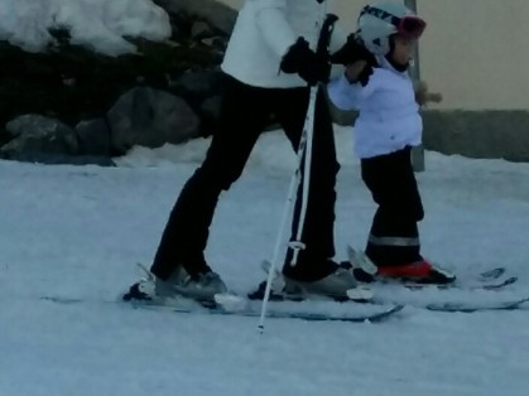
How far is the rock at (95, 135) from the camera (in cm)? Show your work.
Opposite edges: (94, 118), (94, 156)
True size ~ 19.7 cm
Size in the image = 156 - 118 = 38 px
Focal length ~ 3770 px
Distance from the camera = focal length * true size / size in the image = 3770 * 19.7 / 38 = 1954.4 cm
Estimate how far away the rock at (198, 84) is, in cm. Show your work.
Opposite edges: (170, 87), (220, 83)
True size ~ 26.3 cm
Size in the image = sqrt((220 - 170)**2 + (87 - 83)**2) = 50 px
Distance from the camera = focal length * true size / size in the image = 3770 * 26.3 / 50 = 1983.0 cm
